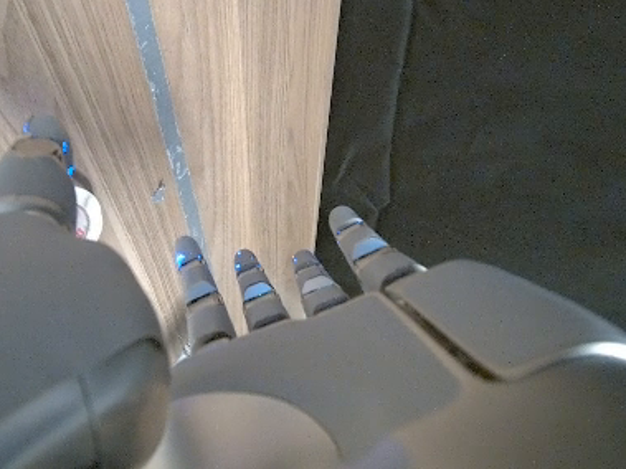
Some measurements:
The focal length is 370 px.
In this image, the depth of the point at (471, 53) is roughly 16.8 inches.
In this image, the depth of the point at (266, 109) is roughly 16.5 inches.
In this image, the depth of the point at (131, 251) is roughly 13.0 inches.
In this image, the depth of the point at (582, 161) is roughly 17.3 inches.
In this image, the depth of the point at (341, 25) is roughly 18.8 inches.
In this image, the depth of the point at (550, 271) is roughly 21.2 inches.
